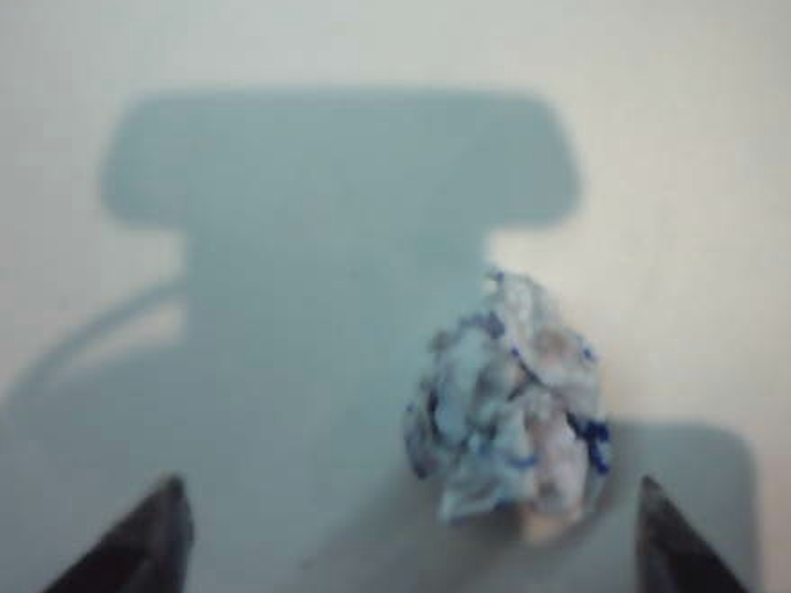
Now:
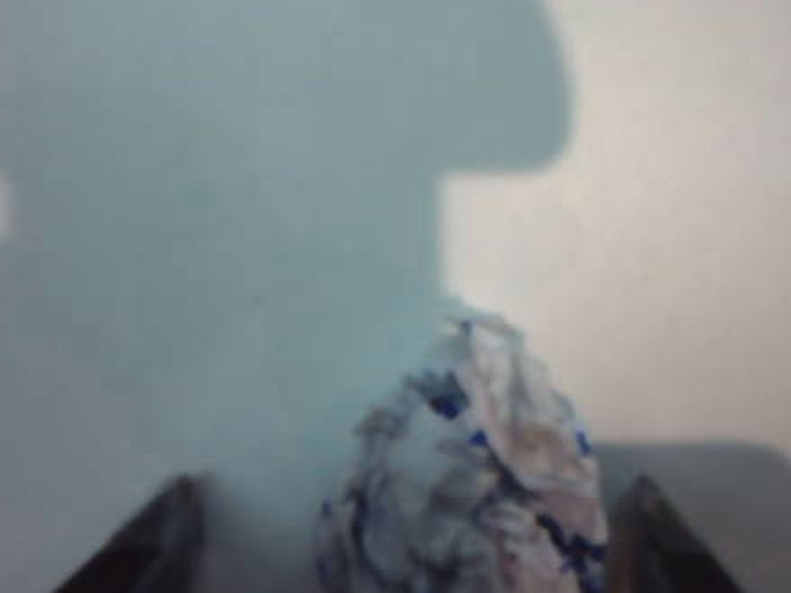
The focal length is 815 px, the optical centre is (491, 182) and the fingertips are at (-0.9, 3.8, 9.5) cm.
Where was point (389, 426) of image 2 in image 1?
[449, 344]
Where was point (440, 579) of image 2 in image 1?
[486, 435]
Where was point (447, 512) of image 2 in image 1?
[490, 395]
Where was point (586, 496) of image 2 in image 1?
[589, 387]
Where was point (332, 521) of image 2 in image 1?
[414, 411]
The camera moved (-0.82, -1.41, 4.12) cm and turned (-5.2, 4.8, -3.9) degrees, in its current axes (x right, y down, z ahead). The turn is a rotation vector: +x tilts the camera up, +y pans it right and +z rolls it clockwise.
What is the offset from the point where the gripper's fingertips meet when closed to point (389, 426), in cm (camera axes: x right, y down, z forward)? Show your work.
Same point in image 1: (449, 344)
Lens distortion: small
Corrected for the turn = (449, 344) rotated by (5.2, -4.8, 3.9) degrees = (373, 264)
Disparity in y = 264 - 426 = -162 px
Pixels from centre = 264 - 182 = 82 px
Depth = (focal length × move down - pixels from centre × move ahead) / disparity = (815 × (-1.41) - 82 × 4.12) / (-162) = (-1149.15 - 337.84) / (-162) = -1486.99 / (-162) = 9.2 cm
Right of the camera = (x - centre x) × depth / focal length = (389 - 491) × 9.2 / 815 = -1.2 cm
Down from the camera = (y - centre y) × depth / focal length = (426 - 182) × 9.2 / 815 = 2.8 cm
From the fingertips = (right, down, depth) - fingertips = (-1.2, 2.8, 9.2) - (-0.9, 3.8, 9.5) = (-0.3, -1.0, -0.3) cm
Would the fingertips close on that exact spot? maybe
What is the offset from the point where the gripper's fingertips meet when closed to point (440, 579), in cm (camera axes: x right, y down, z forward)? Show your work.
Same point in image 1: (486, 435)
Lens distortion: small
Corrected for the turn = (486, 435) rotated by (5.2, -4.8, 3.9) degrees = (404, 354)
Disparity in y = 354 - 579 = -225 px
Pixels from centre = 354 - 182 = 172 px
Depth = (focal length × move down - pixels from centre × move ahead) / disparity = (815 × (-1.41) - 172 × 4.12) / (-225) = (-1149.15 - 708.64) / (-225) = -1857.79 / (-225) = 8.3 cm
Right of the camera = (x - centre x) × depth / focal length = (440 - 491) × 8.3 / 815 = -0.5 cm
Down from the camera = (y - centre y) × depth / focal length = (579 - 182) × 8.3 / 815 = 4.0 cm
From the fingertips = (right, down, depth) - fingertips = (-0.5, 4.0, 8.3) - (-0.9, 3.8, 9.5) = (0.4, 0.2, -1.2) cm
Would the fingertips close on that exact spot? yes
